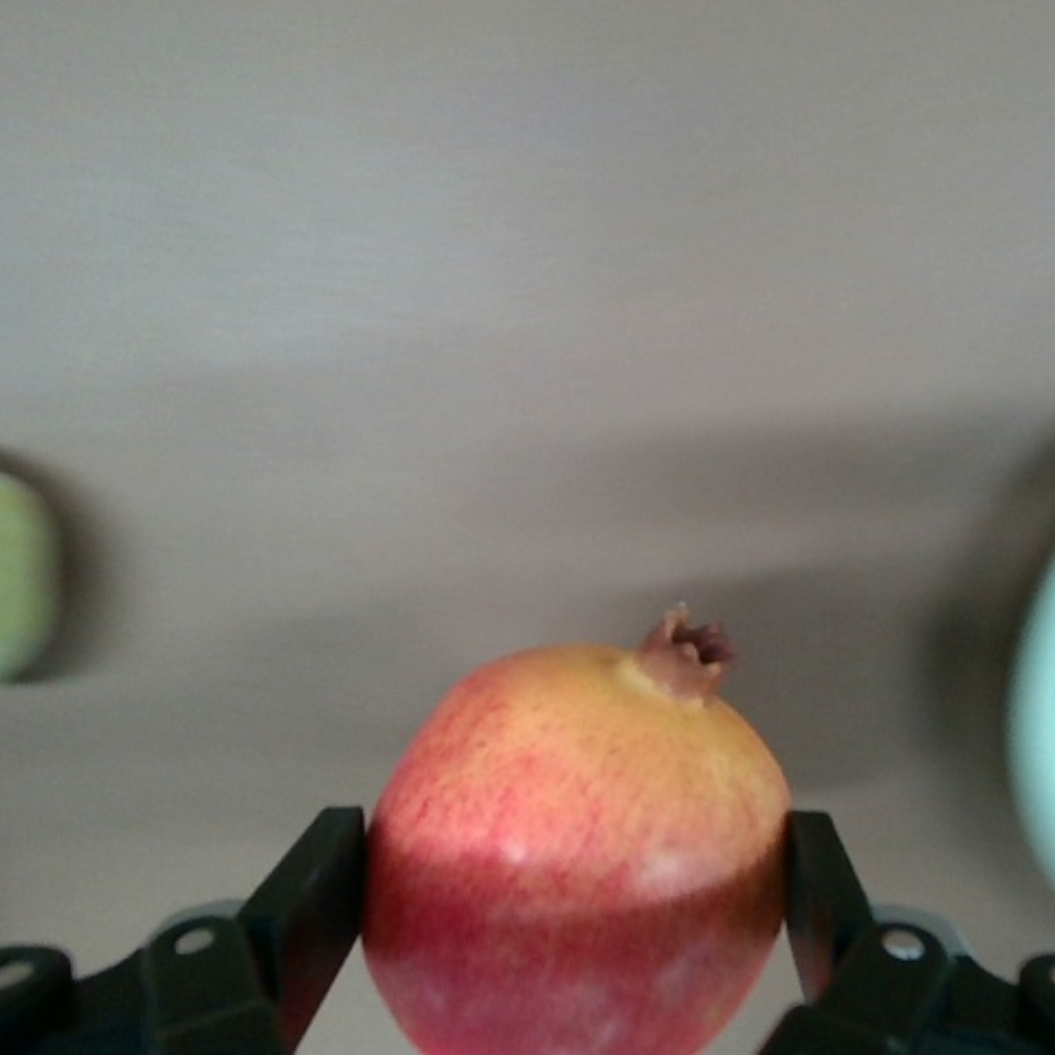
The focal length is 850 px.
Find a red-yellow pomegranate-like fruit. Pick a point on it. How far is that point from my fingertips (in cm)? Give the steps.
Where the fingertips would meet: at (582, 840), depth ≈ 16.4 cm
Red-yellow pomegranate-like fruit: at (576, 884), depth ≈ 12.5 cm
Forward = object depth - fingertip depth = 12.5 - 16.4 = -3.9 cm
Right of the fingertips ≈ 0.2 cm
Down from the fingertips ≈ -0.8 cm
Total distance = sqrt(forward^2 + right^2 + down^2) = sqrt((-3.9)^2 + 0.2^2 + (-0.8)^2) = 4.0 cm
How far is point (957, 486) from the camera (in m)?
0.278
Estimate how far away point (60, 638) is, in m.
0.286
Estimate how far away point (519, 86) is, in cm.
25.4
